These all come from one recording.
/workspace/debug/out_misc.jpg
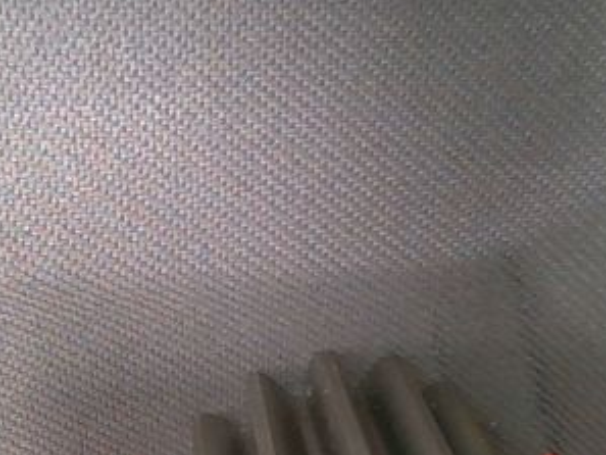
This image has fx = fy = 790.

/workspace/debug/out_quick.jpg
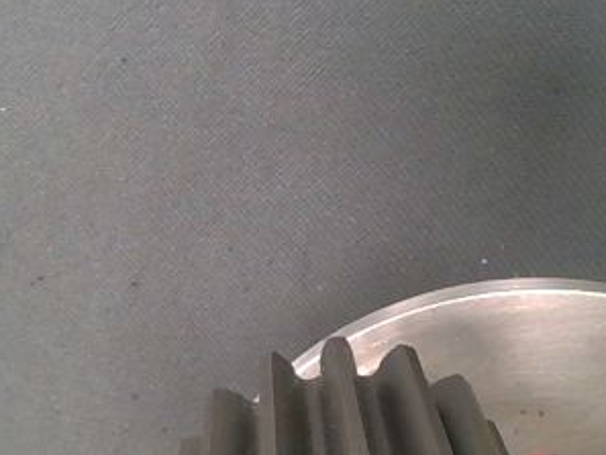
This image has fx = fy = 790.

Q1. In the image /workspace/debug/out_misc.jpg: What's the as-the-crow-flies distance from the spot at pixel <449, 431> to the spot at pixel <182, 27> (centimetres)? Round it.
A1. roughly 5 centimetres

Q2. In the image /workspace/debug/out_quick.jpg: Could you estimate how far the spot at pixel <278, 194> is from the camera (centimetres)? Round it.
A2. roughly 15 centimetres

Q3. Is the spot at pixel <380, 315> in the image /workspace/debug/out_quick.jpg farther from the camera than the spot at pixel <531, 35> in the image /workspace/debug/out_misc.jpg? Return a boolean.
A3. true

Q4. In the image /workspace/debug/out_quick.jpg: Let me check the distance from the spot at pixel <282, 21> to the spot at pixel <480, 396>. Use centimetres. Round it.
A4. roughly 8 centimetres

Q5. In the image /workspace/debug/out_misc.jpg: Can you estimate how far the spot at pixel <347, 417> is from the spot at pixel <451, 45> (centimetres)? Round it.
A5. roughly 4 centimetres

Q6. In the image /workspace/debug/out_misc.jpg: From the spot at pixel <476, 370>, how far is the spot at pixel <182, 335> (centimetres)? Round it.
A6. roughly 4 centimetres

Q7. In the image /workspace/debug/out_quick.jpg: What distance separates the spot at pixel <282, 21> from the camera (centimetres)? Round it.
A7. roughly 14 centimetres

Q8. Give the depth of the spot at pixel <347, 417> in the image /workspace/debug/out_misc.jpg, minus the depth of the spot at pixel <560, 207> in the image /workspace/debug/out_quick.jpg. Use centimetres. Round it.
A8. -6 centimetres

